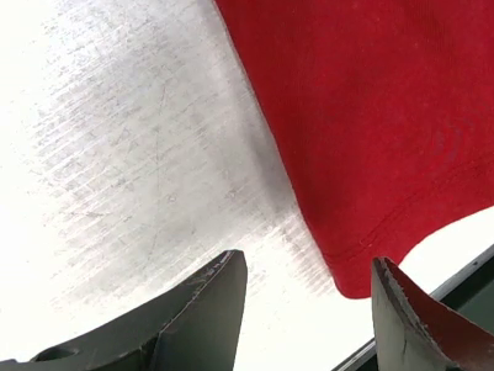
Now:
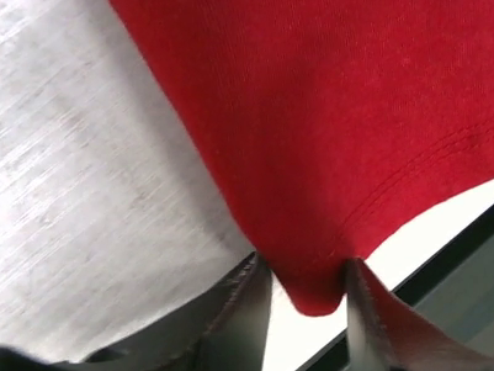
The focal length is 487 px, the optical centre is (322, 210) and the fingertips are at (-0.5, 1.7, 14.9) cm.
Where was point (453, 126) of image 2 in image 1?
[463, 157]
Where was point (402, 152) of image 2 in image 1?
[424, 174]
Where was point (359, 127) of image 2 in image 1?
[390, 151]
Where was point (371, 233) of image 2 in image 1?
[401, 238]
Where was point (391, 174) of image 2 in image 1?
[415, 191]
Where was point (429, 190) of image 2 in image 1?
[447, 208]
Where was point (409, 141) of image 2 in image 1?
[429, 166]
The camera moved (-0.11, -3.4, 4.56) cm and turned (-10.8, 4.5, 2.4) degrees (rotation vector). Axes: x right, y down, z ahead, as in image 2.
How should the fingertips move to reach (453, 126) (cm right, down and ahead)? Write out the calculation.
In image 1: (463, 157)
Lens distortion: small
Without the rotation = (463, 157) rotated by (10.8, -4.5, -2.4) degrees = (423, 58)
Shift in y = 58 - 126 = -68 px
Pixels from centre = 58 - 210 = -152 px
Depth = (focal length * move down - pixels from centre * move ahead) / shift = (487 * (-3.4) - (-152) * 4.56) / (-68) = (-1655.8 - (-693.12)) / (-68) = -962.68 / (-68) = 14.2 cm
Right of the camera = (x - centre x) * depth / focal length = (453 - 322) * 14.2 / 487 = 3.8 cm
Down from the camera = (y - centre y) * depth / focal length = (126 - 210) * 14.2 / 487 = -2.4 cm
From the fingertips = (right, down, depth) - fingertips = (3.8, -2.4, 14.2) - (-0.5, 1.7, 14.9) = (4.3, -4.1, -0.7) cm
Between the fingers? no
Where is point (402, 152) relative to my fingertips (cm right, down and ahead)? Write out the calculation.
In image 1: (424, 174)
Lens distortion: small
Without the rotation = (424, 174) rotated by (10.8, -4.5, -2.4) degrees = (384, 77)
Shift in y = 77 - 152 = -75 px
Pixels from centre = 77 - 210 = -133 px
Depth = (focal length * move down - pixels from centre * move ahead) / shift = (487 * (-3.4) - (-133) * 4.56) / (-75) = (-1655.8 - (-606.48)) / (-75) = -1049.32 / (-75) = 14.0 cm
Right of the camera = (x - centre x) * depth / focal length = (402 - 322) * 14.0 / 487 = 2.3 cm
Down from the camera = (y - centre y) * depth / focal length = (152 - 210) * 14.0 / 487 = -1.7 cm
From the fingertips = (right, down, depth) - fingertips = (2.3, -1.7, 14.0) - (-0.5, 1.7, 14.9) = (2.8, -3.4, -0.9) cm
Between the fingers? no
